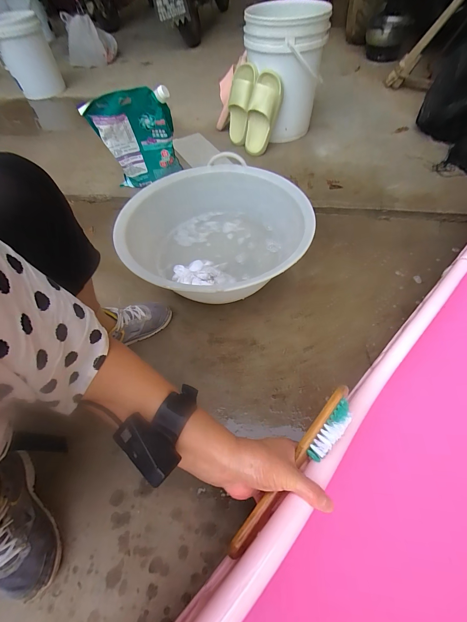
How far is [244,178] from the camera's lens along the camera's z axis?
3.016 feet

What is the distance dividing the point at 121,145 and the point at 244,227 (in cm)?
49.8

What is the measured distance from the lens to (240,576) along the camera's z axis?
256mm

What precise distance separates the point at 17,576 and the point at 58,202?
1.948ft

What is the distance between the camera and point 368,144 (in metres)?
1.20

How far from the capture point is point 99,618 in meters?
0.44

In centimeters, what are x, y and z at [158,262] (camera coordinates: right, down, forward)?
(-23.9, -15.5, 87.3)

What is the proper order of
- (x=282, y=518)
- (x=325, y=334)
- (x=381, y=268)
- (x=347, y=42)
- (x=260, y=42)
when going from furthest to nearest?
(x=347, y=42)
(x=260, y=42)
(x=381, y=268)
(x=325, y=334)
(x=282, y=518)

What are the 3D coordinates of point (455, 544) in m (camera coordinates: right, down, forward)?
(0.347, 0.365, 0.427)

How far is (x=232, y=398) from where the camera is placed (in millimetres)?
628

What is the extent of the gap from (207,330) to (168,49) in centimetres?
232.3

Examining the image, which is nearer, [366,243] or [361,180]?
[366,243]

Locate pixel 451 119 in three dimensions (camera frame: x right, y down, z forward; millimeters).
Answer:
(851, -747, 1066)

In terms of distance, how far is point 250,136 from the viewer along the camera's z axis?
114.9 centimetres

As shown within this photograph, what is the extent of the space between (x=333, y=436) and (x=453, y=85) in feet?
5.21

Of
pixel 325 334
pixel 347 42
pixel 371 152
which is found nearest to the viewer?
pixel 325 334

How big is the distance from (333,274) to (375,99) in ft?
4.25

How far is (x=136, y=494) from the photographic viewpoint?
1.749 ft

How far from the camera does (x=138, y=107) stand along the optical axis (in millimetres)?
833

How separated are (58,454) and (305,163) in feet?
4.09

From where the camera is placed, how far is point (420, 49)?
1378 millimetres

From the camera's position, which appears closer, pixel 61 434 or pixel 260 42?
pixel 61 434

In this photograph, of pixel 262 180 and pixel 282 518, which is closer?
pixel 282 518
